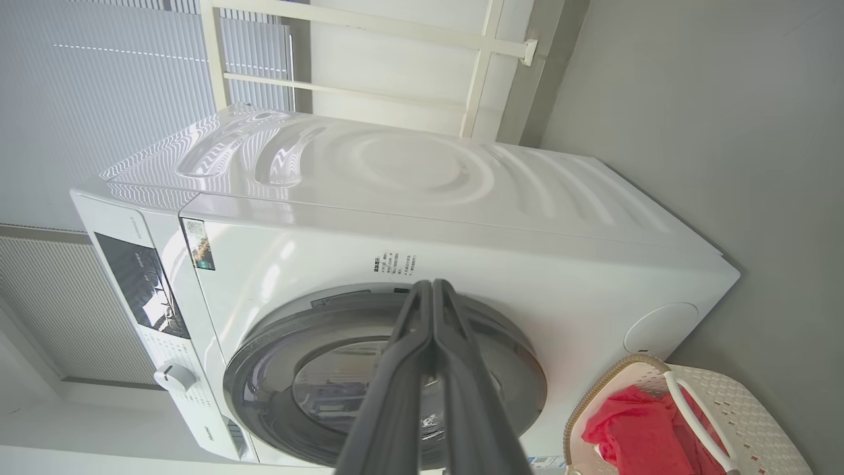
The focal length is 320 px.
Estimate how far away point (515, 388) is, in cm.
49.5
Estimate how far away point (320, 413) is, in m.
0.59
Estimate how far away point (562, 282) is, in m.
0.41
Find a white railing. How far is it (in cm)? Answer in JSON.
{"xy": [482, 41], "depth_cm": 108.7}
